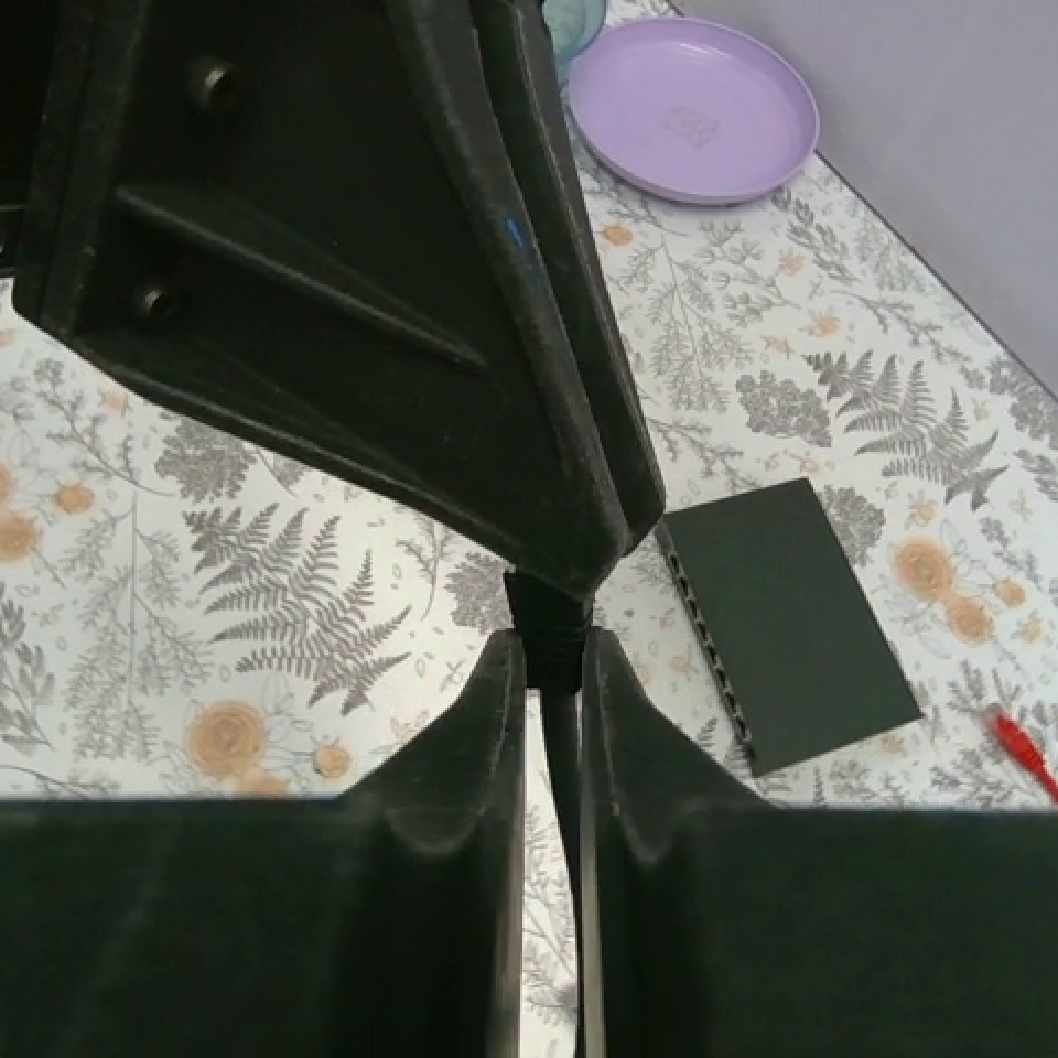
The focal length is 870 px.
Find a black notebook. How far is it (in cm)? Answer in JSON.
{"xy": [799, 618], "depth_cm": 49.8}
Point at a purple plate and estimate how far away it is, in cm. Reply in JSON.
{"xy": [695, 106], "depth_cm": 69.5}
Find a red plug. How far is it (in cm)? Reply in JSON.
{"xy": [1030, 761], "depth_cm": 49.5}
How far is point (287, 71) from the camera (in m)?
0.104
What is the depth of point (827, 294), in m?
0.638
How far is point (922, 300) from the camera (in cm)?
64.6
